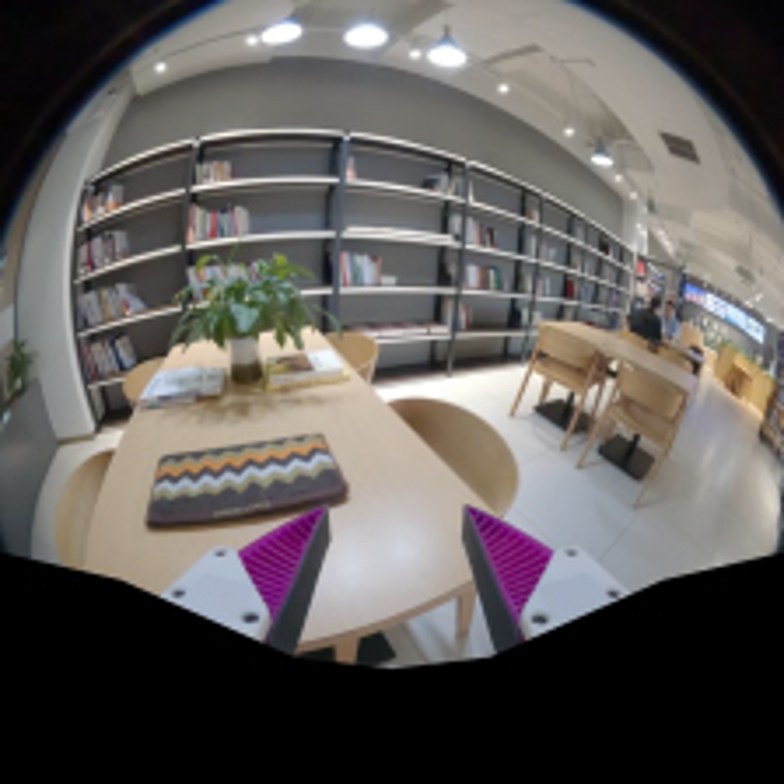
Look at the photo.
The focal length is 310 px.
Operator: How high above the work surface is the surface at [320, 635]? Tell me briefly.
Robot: Its height is 0.000 m.
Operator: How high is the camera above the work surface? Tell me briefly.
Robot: The camera is at 0.352 m.
